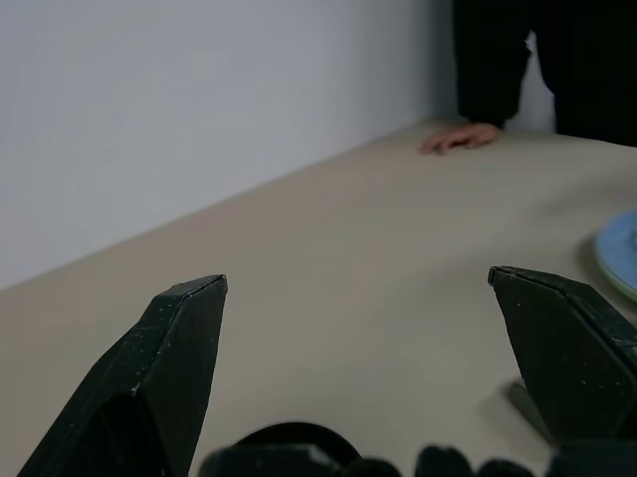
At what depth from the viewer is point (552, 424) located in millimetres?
79

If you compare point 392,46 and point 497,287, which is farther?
point 392,46

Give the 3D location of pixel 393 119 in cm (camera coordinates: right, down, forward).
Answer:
(17.0, -27.8, 89.5)

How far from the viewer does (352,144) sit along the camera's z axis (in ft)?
2.818

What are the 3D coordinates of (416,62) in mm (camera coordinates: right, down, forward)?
(219, -403, 874)

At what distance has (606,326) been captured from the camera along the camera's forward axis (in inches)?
2.62

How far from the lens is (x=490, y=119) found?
0.830 m

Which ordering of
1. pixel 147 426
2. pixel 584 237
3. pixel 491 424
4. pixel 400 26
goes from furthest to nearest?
pixel 400 26 > pixel 584 237 > pixel 491 424 > pixel 147 426

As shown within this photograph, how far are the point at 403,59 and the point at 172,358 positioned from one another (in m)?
0.917

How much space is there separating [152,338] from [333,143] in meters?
0.798

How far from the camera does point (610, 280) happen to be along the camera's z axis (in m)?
0.364

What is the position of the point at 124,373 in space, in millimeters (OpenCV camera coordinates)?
(-31, 21, 62)

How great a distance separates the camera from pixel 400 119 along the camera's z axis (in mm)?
904

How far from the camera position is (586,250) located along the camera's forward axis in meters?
0.413

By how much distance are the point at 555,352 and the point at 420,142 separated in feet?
2.499

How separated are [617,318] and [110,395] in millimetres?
86

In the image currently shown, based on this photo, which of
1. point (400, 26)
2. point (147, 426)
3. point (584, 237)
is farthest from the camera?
point (400, 26)

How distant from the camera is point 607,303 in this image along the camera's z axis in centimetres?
7.3

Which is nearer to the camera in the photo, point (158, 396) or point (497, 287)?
point (158, 396)

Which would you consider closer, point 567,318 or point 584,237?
point 567,318

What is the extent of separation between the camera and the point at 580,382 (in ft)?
0.231

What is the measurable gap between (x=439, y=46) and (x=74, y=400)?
1.007 m
